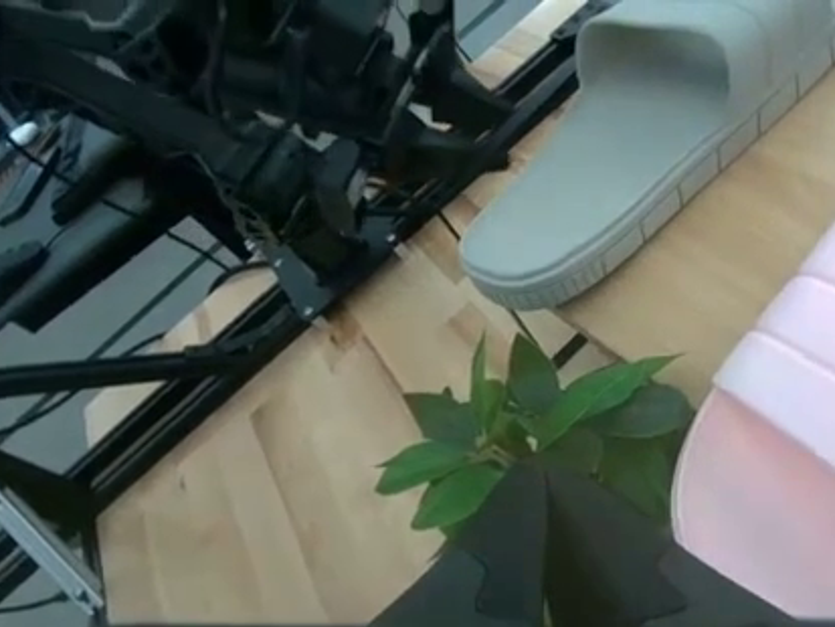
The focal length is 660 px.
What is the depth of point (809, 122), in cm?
31.0
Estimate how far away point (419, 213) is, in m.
0.654
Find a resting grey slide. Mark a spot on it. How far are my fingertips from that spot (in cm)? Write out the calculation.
Where the fingertips would meet: at (548, 480), depth: about 10.9 cm
Resting grey slide: at (696, 67), depth: about 28.9 cm
Ahead = object depth - fingertip depth = 28.9 - 10.9 = 18.0 cm
Right of the fingertips: about 8.4 cm
Down from the fingertips: about -15.2 cm
Straight-line distance = sqrt(ahead^2 + right^2 + down^2) = sqrt(18.0^2 + 8.4^2 + (-15.2)^2) = 25.0 cm
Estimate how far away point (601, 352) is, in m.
0.307
